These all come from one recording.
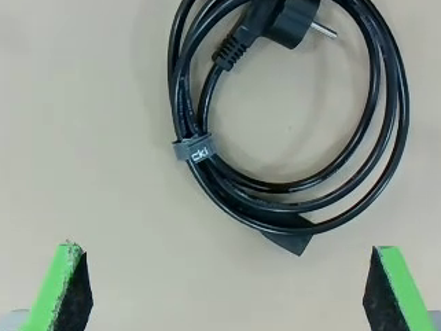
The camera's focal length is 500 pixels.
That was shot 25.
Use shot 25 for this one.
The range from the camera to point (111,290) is 319 mm.
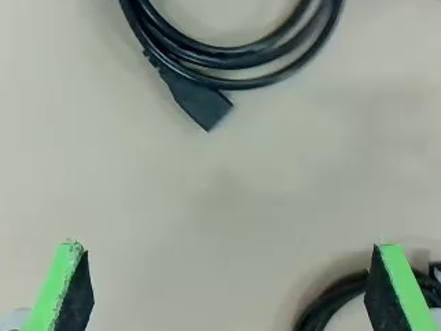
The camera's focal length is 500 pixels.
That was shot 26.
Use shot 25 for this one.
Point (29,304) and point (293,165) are 201 mm apart.
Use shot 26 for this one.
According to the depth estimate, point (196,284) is 329 mm from the camera.
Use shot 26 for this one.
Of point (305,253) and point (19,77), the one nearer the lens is point (19,77).
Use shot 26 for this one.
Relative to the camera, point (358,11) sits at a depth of 304 mm.
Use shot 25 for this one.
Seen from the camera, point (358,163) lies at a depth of 317 mm.
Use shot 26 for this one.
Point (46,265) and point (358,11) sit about 263 mm from each other.
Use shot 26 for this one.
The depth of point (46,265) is 306 mm.
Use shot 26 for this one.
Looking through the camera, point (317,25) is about 299 mm away.
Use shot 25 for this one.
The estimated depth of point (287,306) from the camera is 337 mm.
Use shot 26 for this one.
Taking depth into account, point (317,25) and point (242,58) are 55 mm apart.
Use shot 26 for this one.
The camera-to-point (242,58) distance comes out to 288 mm.
